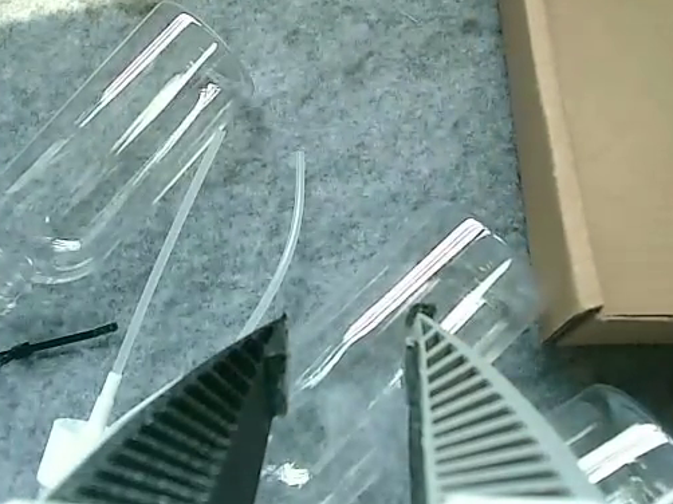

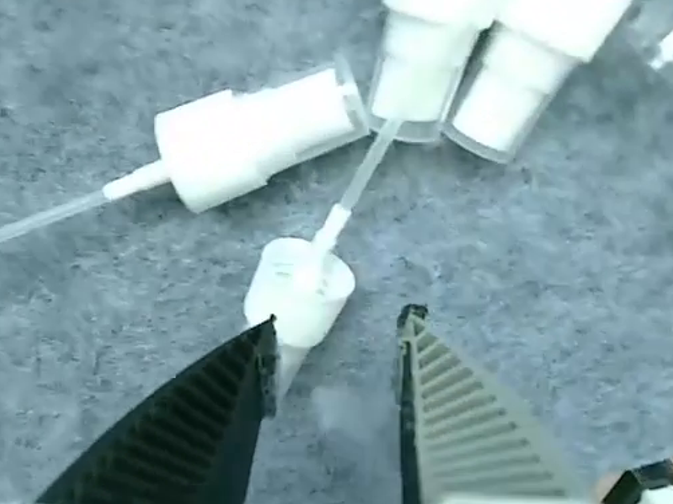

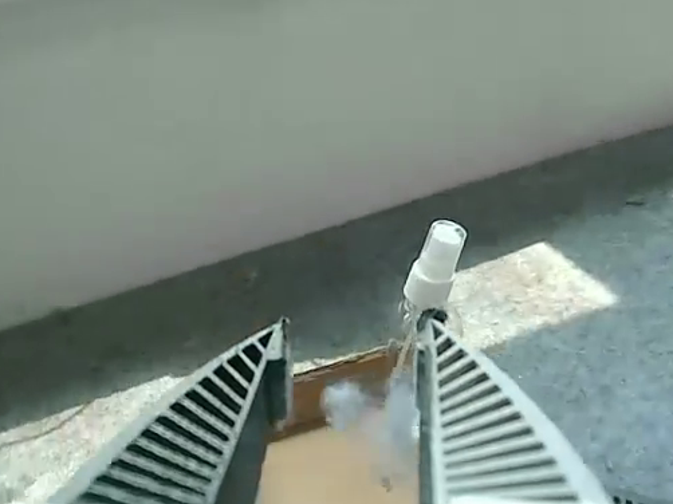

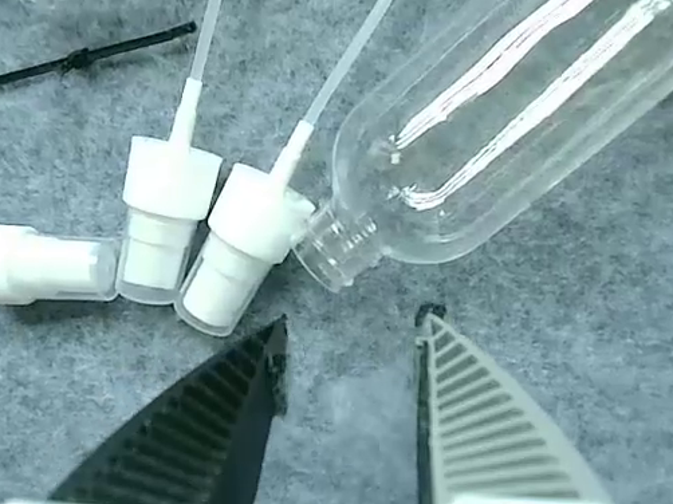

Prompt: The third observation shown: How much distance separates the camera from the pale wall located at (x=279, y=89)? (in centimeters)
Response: 45.8 centimeters

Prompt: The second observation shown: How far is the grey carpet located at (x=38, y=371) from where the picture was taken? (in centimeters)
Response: 16.3 centimeters

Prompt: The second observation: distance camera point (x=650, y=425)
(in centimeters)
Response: 18.4 centimeters

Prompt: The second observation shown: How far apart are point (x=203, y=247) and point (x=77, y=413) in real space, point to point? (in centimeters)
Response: 6.7 centimeters

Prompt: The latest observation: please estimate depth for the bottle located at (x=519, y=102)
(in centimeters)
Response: 15.0 centimeters

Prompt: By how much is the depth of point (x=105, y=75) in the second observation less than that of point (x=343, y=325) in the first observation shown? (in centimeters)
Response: 5.8 centimeters

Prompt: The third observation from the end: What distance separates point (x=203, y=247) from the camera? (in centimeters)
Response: 14.9 centimeters

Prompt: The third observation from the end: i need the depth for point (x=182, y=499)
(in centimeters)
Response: 8.5 centimeters

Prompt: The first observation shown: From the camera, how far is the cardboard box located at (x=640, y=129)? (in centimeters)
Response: 19.2 centimeters

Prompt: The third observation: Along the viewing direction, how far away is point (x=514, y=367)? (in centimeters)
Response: 41.3 centimeters

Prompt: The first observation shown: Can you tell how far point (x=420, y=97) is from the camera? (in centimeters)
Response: 20.8 centimeters

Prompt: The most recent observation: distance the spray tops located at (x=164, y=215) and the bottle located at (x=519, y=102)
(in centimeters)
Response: 9.1 centimeters

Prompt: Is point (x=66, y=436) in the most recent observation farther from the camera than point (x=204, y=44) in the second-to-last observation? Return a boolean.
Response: false

